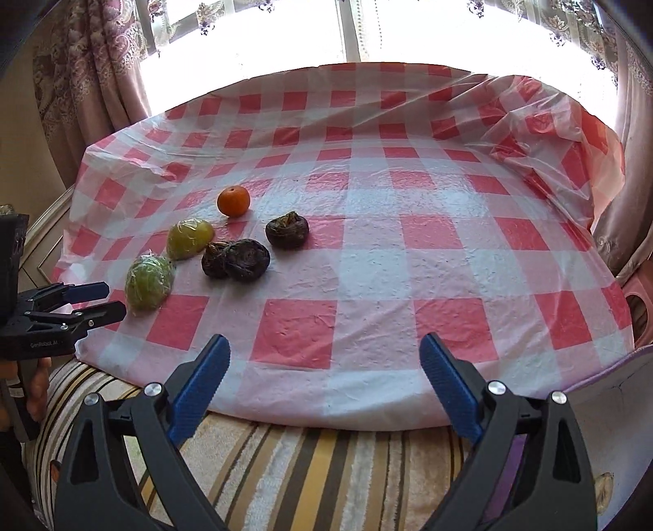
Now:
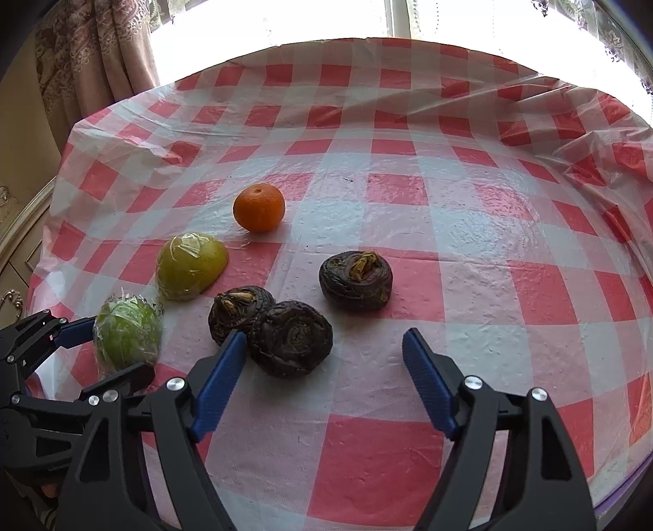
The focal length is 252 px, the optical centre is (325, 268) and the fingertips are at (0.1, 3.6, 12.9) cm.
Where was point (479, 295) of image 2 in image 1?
[370, 234]
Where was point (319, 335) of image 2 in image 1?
[261, 254]
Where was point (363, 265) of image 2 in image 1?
[287, 218]
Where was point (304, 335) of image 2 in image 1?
[253, 255]
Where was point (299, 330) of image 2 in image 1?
[249, 252]
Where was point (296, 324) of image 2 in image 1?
[247, 249]
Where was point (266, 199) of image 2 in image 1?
[237, 194]
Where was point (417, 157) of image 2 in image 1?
[351, 158]
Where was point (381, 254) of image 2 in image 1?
[305, 217]
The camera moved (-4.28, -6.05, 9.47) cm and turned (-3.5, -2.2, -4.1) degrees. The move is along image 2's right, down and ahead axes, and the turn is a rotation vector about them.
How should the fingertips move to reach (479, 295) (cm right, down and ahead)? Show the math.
Match in image 1: (370, 234)
Lens distortion: too large to triangulate
Depth by eye: about 13.7 cm
Right of the camera: about 9.7 cm
Down from the camera: about 1.7 cm
From the fingertips = (right, down, depth) - fingertips = (9.7, 1.7, 13.7) - (0.1, 3.6, 12.9) = (9.6, -1.9, 0.8) cm
Would closing now pinch that exact spot? no
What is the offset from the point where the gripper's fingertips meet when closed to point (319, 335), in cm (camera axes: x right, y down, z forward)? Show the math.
Match in image 1: (261, 254)
Lens distortion: small
Without the rotation = (261, 254) rotated by (3.5, 2.2, 4.1) degrees = (273, 234)
Parallax in y = 234 - 335 = -101 px
Pixels from centre = 234 - 268 = -34 px
Depth = (focal length * move down - pixels from centre * move ahead) / parallax = (252 * (-6.05) - (-34) * 9.47) / (-101) = (-1524.6 - (-321.98)) / (-101) = -1202.62 / (-101) = 11.9 cm
Right of the camera = (x - centre x) * depth / focal length = (319 - 325) * 11.9 / 252 = -0.3 cm
Down from the camera = (y - centre y) * depth / focal length = (335 - 268) * 11.9 / 252 = 3.2 cm
From the fingertips = (right, down, depth) - fingertips = (-0.3, 3.2, 11.9) - (0.1, 3.6, 12.9) = (-0.4, -0.4, -1.0) cm
Would closing now pinch that exact spot? yes
